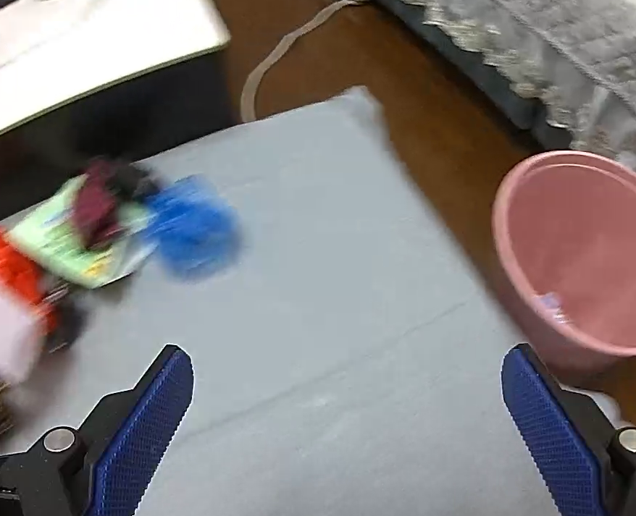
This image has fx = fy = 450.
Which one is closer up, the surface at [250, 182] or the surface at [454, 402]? surface at [454, 402]
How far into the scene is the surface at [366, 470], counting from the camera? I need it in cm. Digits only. 26.2
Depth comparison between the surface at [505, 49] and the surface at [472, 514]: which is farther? surface at [505, 49]
